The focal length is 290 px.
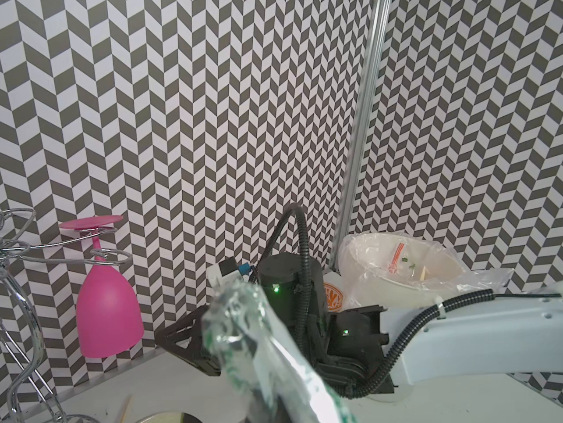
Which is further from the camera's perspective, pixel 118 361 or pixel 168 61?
pixel 118 361

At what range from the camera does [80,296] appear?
0.369m

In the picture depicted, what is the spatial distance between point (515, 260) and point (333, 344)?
0.541 metres

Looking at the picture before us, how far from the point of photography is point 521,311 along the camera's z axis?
0.834 ft

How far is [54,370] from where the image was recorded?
46.3 centimetres

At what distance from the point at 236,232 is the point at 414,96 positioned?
0.505m

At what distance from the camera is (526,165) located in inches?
23.81

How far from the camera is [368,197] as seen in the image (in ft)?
2.750

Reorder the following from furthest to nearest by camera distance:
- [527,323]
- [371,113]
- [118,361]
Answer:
[371,113]
[118,361]
[527,323]

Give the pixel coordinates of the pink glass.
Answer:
(109, 315)

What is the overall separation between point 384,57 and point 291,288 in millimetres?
659

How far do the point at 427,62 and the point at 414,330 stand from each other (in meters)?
0.615

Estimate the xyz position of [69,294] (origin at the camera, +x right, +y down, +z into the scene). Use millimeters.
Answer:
(-347, 128, 447)

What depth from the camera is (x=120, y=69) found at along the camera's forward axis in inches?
15.97

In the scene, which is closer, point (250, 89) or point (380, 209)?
point (250, 89)

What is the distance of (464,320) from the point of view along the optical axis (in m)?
0.267

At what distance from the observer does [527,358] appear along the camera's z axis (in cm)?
25.4

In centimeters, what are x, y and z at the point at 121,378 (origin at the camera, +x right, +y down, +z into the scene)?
(-30.1, 29.3, 51.7)
